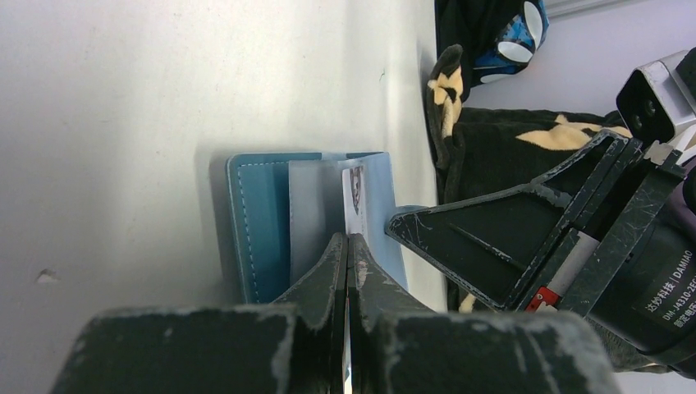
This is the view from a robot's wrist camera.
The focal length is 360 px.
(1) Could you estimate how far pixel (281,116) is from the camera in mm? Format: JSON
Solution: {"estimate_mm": 149}
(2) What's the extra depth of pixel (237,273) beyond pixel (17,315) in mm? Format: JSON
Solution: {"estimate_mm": 53}
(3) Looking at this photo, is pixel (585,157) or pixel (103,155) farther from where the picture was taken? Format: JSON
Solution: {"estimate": "pixel (585,157)"}
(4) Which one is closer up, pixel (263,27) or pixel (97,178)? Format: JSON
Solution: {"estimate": "pixel (97,178)"}
